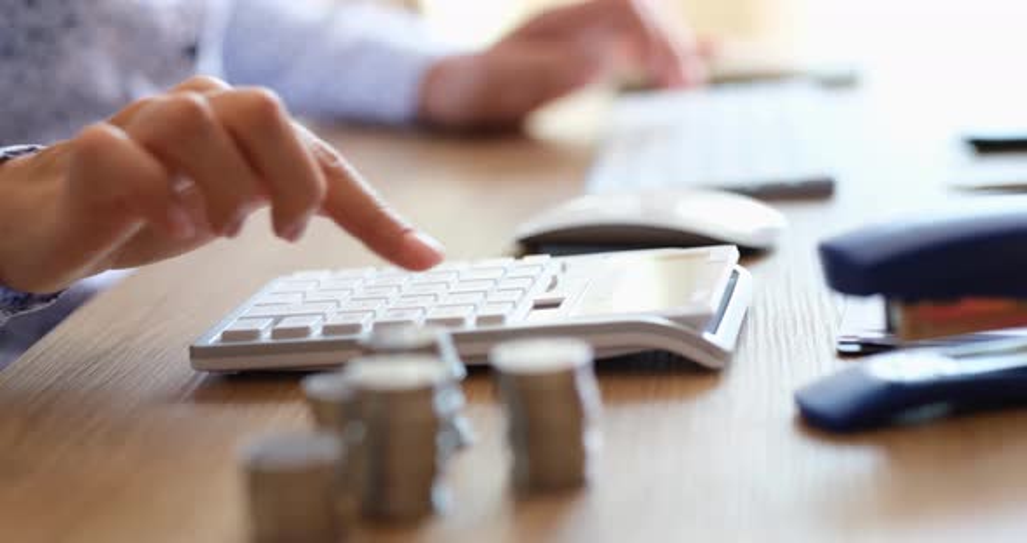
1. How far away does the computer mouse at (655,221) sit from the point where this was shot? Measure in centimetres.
roughly 71.3 centimetres
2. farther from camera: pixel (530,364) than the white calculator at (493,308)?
nope
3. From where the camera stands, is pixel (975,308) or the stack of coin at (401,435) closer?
the stack of coin at (401,435)
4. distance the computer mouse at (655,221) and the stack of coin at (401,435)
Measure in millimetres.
roughly 250 millimetres
